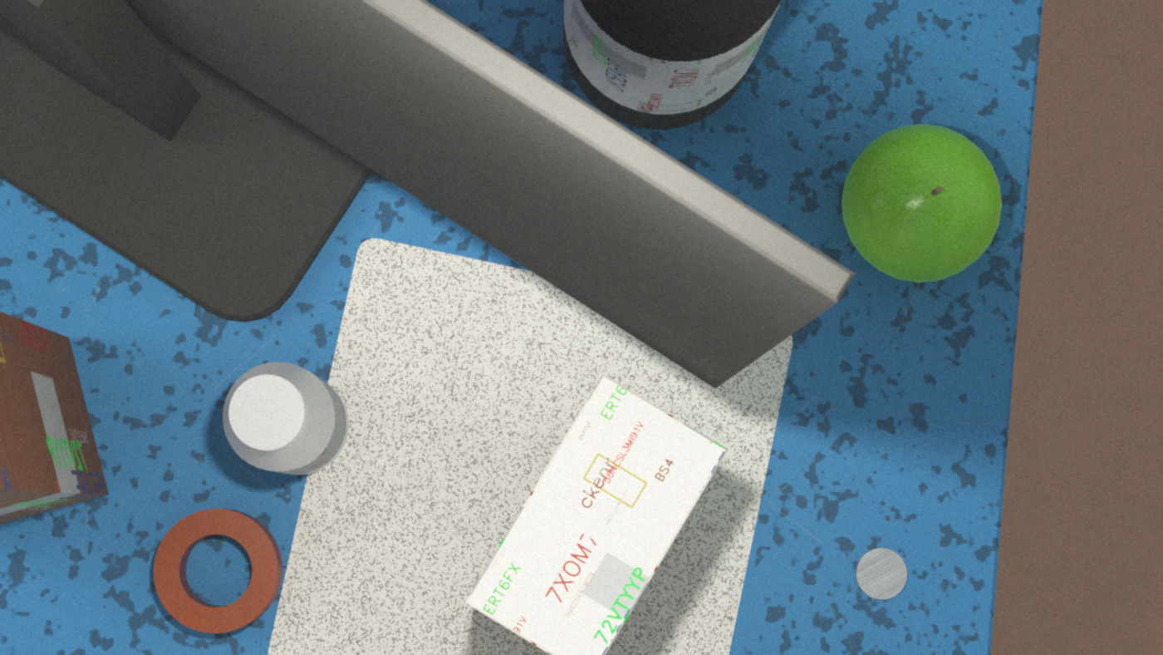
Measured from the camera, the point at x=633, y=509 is 85 centimetres away.
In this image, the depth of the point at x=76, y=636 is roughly 101 centimetres.
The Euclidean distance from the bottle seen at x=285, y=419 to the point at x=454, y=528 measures 14 centimetres.
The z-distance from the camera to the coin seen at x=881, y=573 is 101 centimetres.
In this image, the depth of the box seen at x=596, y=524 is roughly 85 centimetres.
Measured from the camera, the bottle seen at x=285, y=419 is 89 centimetres away.
